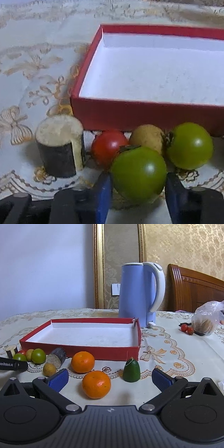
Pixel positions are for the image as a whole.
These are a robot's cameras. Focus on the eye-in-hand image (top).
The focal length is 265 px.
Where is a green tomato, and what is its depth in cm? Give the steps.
Position in the image: (138, 172)
Edge pixels: (138, 145), (138, 205)
Size in pixels = 205 - 145 = 60 px
True size: about 3.7 cm
Distance = focal length * true size / size in pixels = 265 * 3.7 / 60 = 16.3 cm
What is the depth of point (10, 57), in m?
0.344
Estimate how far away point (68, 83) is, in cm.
28.9
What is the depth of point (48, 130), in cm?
17.8
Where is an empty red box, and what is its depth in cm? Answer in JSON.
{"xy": [218, 115], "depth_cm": 20.8}
